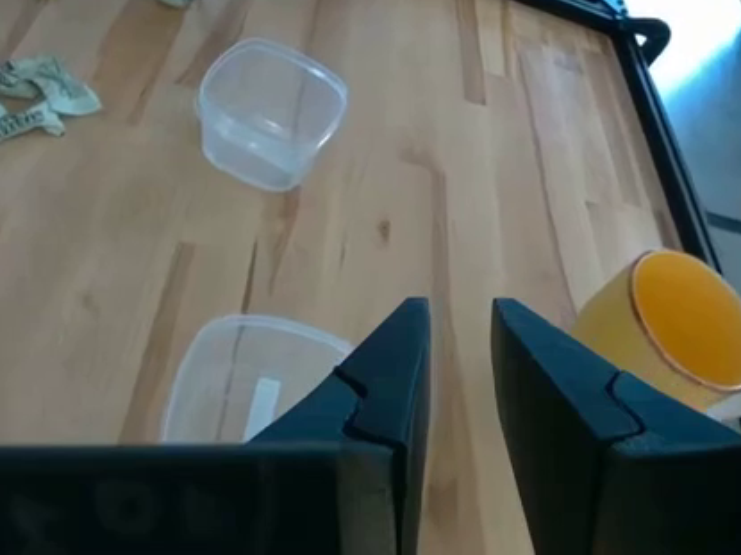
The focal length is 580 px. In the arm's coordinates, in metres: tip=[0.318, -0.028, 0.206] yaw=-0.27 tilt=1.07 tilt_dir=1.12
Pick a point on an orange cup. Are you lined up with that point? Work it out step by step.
Orange cup: at (691, 327)
Going straight down, the gripper lands at: (294, 548)
Error right in the image ≈ 0.203 m
Error up in the image ≈ 0.115 m
Image right, in the arm's axes = (cos(yaw), sin(yaw)) = (cos(-0.27), sin(-0.27)) = (0.964, -0.267)
Image up, in the arm's axes = (-sin(yaw), cos(yaw)) = (0.267, 0.964)
Move = error right × image right + error up × image up = 0.203 × (0.964, -0.267) + 0.115 × (0.267, 0.964) = (0.226, 0.057) m
Goal = tip + move = (0.318, -0.028) + (0.226, 0.057) = (0.544, 0.029) m
Distance to move = √(0.226² + 0.057²) = 0.233 m
Lined up (within 0.02 m)? 0.233 ≥ 0.02, so no
